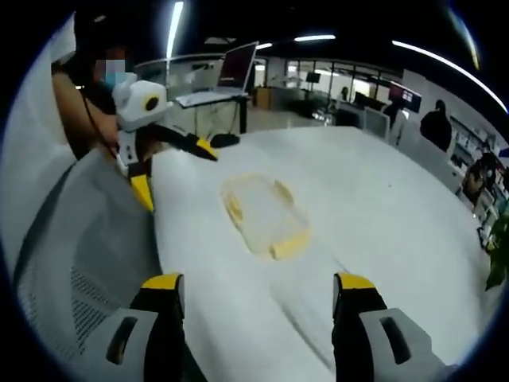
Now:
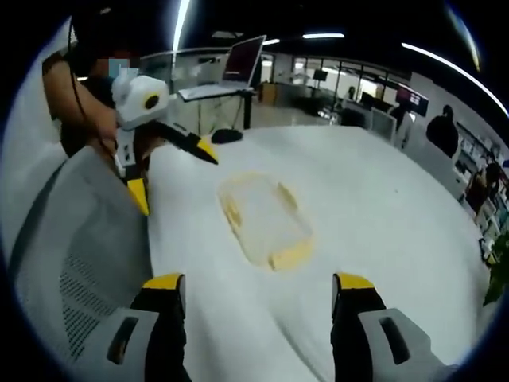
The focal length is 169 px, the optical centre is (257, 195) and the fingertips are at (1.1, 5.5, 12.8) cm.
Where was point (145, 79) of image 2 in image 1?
[144, 83]
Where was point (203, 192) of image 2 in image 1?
[204, 193]
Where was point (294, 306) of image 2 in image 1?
[295, 291]
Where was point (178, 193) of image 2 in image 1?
[181, 195]
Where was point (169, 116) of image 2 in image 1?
[167, 120]
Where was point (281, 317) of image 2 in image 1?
[283, 301]
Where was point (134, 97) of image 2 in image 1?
[134, 100]
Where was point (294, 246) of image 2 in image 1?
[292, 236]
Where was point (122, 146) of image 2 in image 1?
[125, 147]
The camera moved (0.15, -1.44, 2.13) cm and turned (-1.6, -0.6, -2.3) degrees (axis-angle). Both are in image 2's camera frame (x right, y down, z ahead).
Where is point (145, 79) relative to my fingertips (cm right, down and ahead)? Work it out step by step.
Match in image 1: (144, 83)
Lens distortion: too large to triangulate
Depth by eye ≈ 14.9 cm
Right of the camera ≈ -15.2 cm
Down from the camera ≈ -15.8 cm
From the fingertips = (right, down, depth) − fingertips = (-15.2, -15.8, 14.9) − (1.1, 5.5, 12.8) = (-16.3, -21.3, 2.1) cm
Is that point where the fingertips would close? no
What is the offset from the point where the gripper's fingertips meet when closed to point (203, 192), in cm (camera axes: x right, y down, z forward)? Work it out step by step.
Match in image 1: (204, 193)
Lens distortion: small
Without the rotation = (204, 193) rotated by (1.6, 0.6, 2.3) degrees = (206, 186)
Shift in y = 186 − 192 = -6 px, too small to triangulate
Depth by eye ≈ 31.0 cm
Right of the camera ≈ -10.3 cm
Down from the camera ≈ -0.4 cm
From the fingertips = (right, down, depth) − fingertips = (-10.3, -0.4, 31.0) − (1.1, 5.5, 12.8) = (-11.4, -5.9, 18.2) cm
Is that point where the fingertips would close? no
